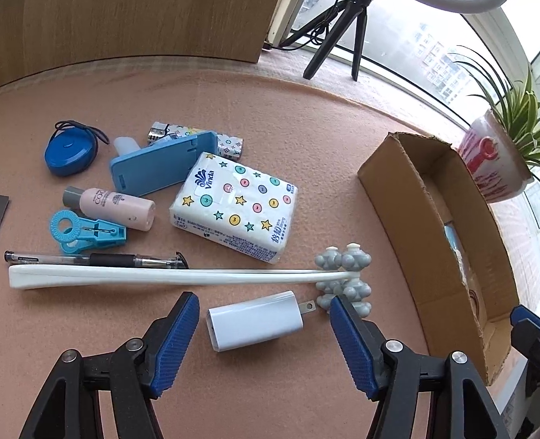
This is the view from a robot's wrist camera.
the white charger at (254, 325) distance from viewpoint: 11.0 cm
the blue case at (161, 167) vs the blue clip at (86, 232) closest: The blue clip
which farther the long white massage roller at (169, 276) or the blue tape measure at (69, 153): The blue tape measure
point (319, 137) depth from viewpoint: 25.2 cm
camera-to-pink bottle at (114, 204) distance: 12.9 cm
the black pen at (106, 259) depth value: 12.0 cm
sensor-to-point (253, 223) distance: 14.5 cm
